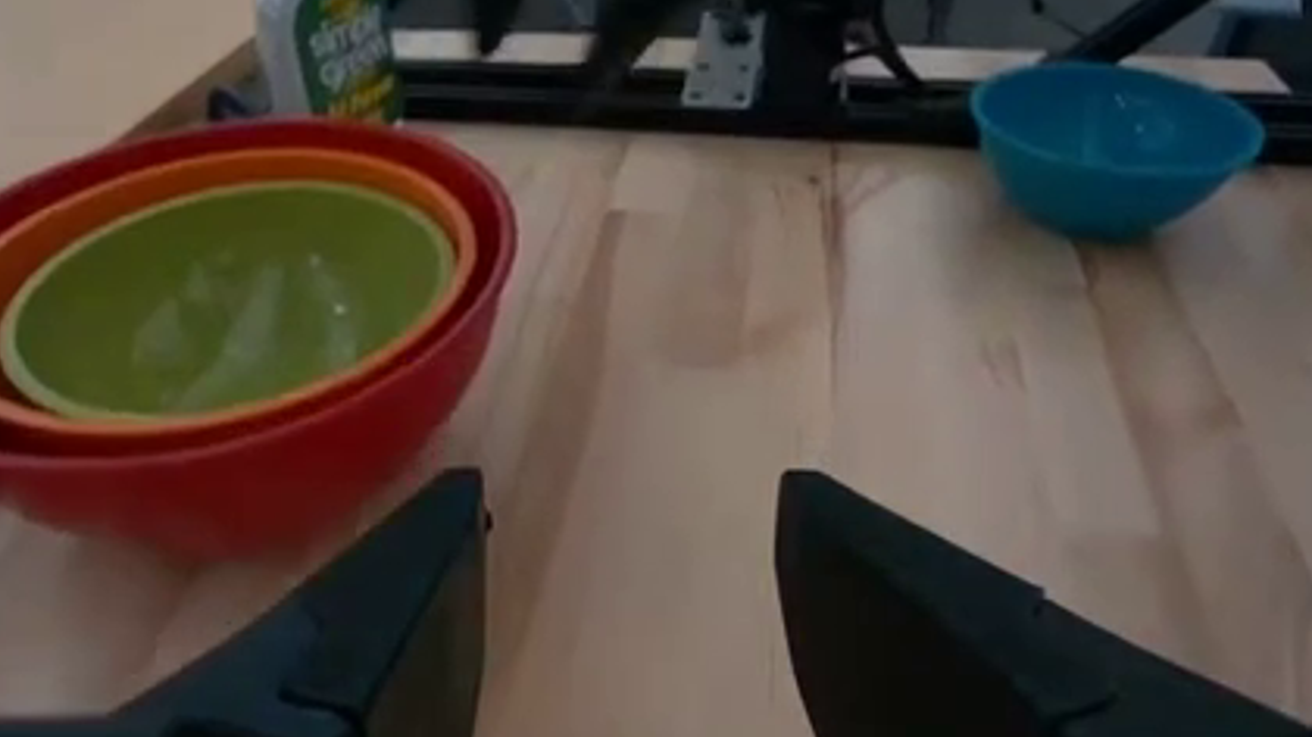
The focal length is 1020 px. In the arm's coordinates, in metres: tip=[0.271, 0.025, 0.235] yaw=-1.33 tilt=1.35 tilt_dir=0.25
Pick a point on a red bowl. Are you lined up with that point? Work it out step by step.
Red bowl: pixel (185, 448)
Spot straight below the gripper: below the picture
Gap right in the picture ≈ -0.142 m
Gap up in the picture ≈ 0.185 m
Picture right, in the arm's axes = (cos(yaw), sin(yaw)) = (cos(-1.33), sin(-1.33)) = (0.238, -0.971)
Picture up, in the arm's axes = (-sin(yaw), cos(yaw)) = (0.971, 0.238)
Move = gap right * picture right + gap up * picture up = -0.142 * (0.238, -0.971) + 0.185 * (0.971, 0.238) = (0.146, 0.182) m
New position = tip + move = (0.271, 0.025) + (0.146, 0.182) = (0.417, 0.207) m
Distance to move = sqrt(0.146^2 + 0.182^2) = 0.233 m
Lined up (within 0.02 m)? 0.233 >= 0.02, so no
